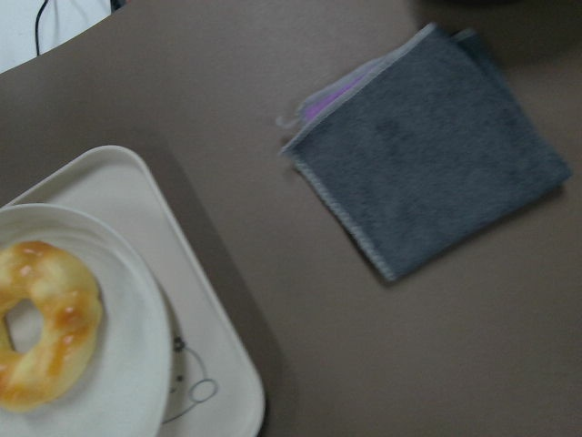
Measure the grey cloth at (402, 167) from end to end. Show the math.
True span ≈ 12.9 cm
Edges: (334, 214), (510, 93)
Apparent span = √((510 - 334)² + (214 - 93)²) = 214 px
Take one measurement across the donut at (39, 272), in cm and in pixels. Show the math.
True span ≈ 9.4 cm
Edges: (51, 245), (51, 400)
Apparent span = 400 - 245 = 155 px
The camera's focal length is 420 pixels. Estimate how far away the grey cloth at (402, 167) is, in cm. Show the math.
Depth = focal length × true span / apparent span = 420 × 12.9 / 214 = 25.3 cm
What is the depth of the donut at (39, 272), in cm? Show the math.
Depth = focal length × true span / apparent span = 420 × 9.4 / 155 = 25.5 cm
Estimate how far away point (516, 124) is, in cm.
24.8
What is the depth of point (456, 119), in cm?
25.2
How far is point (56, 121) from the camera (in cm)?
31.3
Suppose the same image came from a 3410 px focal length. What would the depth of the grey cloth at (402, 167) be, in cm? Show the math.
Depth = focal length × true span / apparent span = 3410 × 12.9 / 214 = 205.6 cm
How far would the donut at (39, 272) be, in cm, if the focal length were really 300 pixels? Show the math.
Depth = focal length × true span / apparent span = 300 × 9.4 / 155 = 18.2 cm
